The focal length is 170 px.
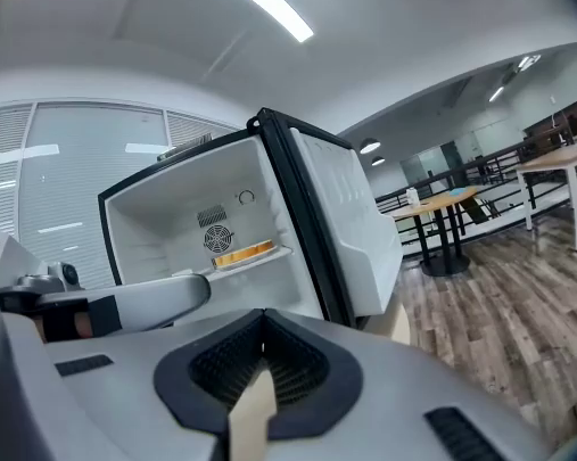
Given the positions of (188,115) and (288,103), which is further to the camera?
(288,103)

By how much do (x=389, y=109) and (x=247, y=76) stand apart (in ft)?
7.200

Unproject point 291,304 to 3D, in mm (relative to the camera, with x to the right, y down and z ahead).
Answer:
(13, 211, 472)

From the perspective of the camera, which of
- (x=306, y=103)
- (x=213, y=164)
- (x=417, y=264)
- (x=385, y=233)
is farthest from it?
(x=306, y=103)

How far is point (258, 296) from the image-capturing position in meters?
0.497

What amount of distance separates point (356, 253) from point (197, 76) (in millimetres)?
2728

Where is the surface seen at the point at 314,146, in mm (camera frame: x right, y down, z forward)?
(62, -190, 366)

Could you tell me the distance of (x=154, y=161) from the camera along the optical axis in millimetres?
1031

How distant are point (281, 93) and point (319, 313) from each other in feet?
11.598

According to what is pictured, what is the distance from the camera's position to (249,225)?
50.3cm

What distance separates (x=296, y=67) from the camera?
2114mm

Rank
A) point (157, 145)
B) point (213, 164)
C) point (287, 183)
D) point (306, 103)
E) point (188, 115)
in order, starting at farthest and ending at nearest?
point (306, 103) > point (188, 115) > point (157, 145) > point (213, 164) > point (287, 183)

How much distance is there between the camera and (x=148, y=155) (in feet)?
3.271

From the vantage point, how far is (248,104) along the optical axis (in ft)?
7.549

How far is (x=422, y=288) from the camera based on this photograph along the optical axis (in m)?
1.478

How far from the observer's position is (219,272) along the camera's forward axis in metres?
0.337

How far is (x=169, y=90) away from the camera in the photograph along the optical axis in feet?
4.036

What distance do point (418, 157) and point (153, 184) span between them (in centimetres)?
447.9

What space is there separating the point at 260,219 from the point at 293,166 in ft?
0.853

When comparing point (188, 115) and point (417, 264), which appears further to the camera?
point (417, 264)

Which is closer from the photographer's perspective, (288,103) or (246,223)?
(246,223)

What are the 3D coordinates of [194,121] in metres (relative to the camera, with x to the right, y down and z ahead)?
(-0.945, -1.131, 1.415)

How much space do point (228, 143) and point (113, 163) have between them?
1.195 m
